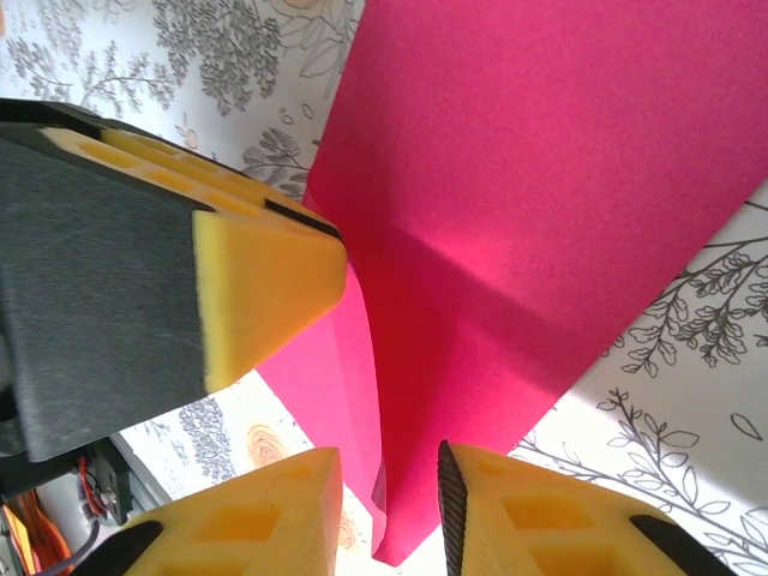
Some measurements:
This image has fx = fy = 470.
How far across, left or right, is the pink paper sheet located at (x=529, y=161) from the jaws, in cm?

right 2.9 cm

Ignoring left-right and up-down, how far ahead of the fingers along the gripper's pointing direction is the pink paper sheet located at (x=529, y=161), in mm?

31 mm

